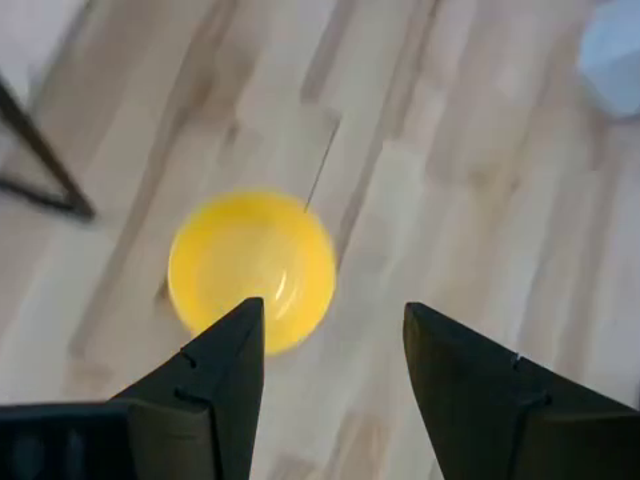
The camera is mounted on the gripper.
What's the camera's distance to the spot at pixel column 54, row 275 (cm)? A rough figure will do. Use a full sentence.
The depth of the spot at pixel column 54, row 275 is 32 cm.
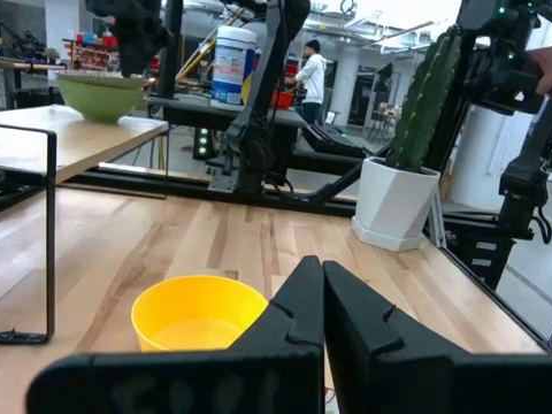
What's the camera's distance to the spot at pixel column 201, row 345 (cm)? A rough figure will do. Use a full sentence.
The depth of the spot at pixel column 201, row 345 is 38 cm.
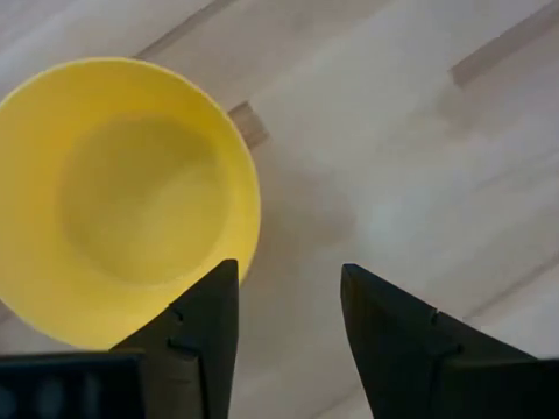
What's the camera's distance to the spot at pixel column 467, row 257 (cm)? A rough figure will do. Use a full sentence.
The depth of the spot at pixel column 467, row 257 is 21 cm.
